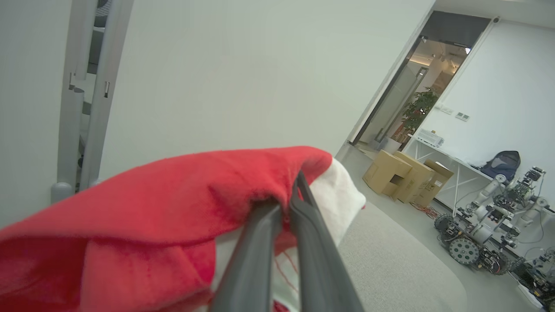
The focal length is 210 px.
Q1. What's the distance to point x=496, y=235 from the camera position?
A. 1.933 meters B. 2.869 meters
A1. A. 1.933 meters

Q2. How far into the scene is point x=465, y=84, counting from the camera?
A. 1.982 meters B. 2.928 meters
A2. B. 2.928 meters

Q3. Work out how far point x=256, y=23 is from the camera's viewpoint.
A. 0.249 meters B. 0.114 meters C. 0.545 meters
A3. C. 0.545 meters

